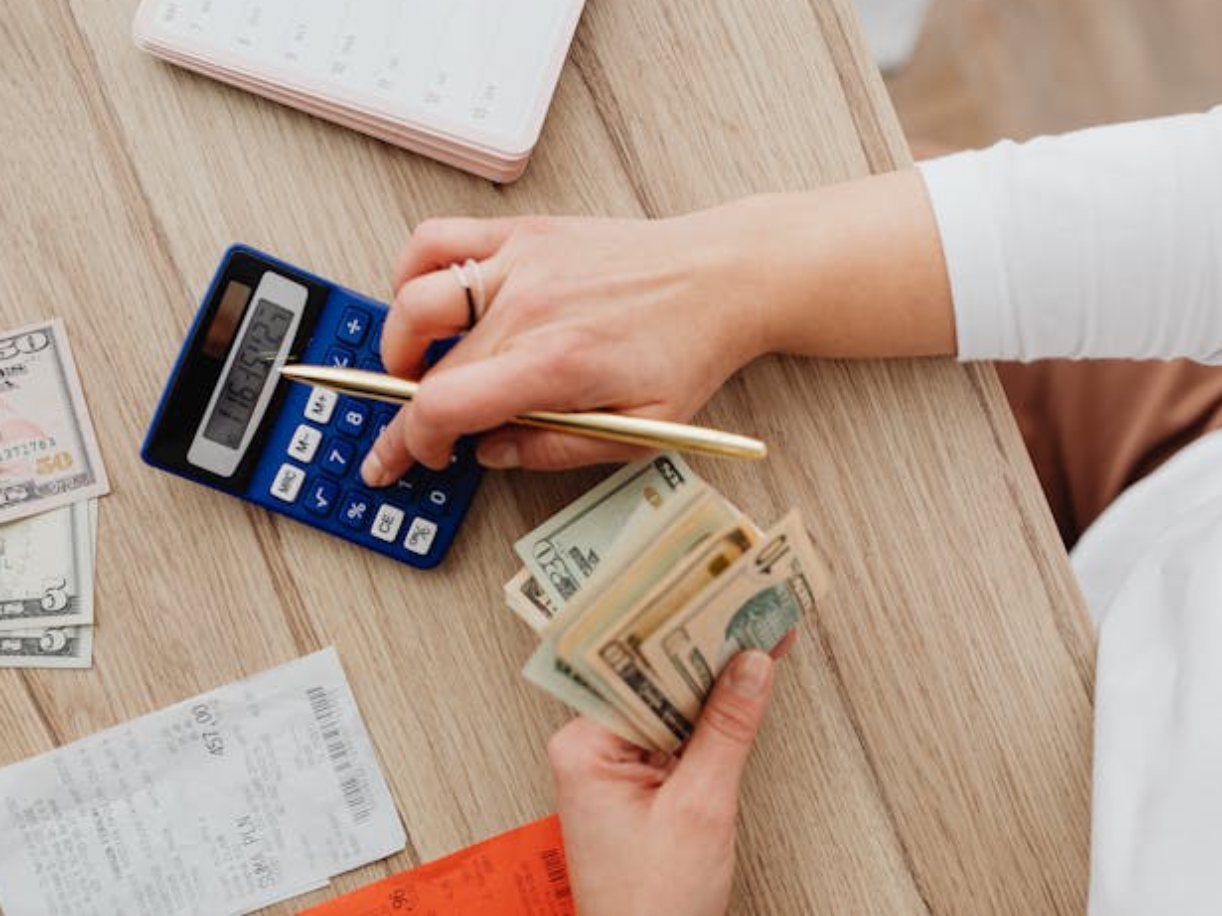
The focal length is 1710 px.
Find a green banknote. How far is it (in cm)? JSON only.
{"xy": [738, 612], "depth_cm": 54.3}
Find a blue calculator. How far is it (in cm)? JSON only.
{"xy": [297, 418], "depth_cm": 58.6}
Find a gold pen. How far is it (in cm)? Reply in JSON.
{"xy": [543, 420], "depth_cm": 56.8}
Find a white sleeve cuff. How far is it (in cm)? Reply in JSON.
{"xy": [972, 255], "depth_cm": 58.1}
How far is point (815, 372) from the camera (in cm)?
59.6
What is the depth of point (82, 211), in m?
0.58
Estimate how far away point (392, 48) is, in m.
0.58
